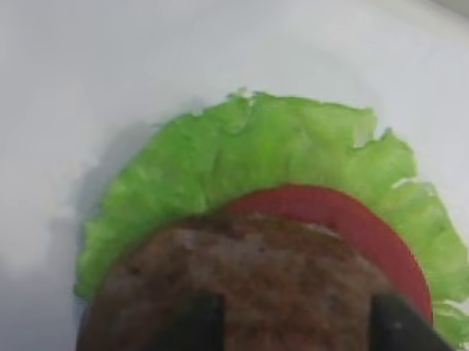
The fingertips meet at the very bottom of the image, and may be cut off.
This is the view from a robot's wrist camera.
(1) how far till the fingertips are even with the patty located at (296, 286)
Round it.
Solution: 1 in.
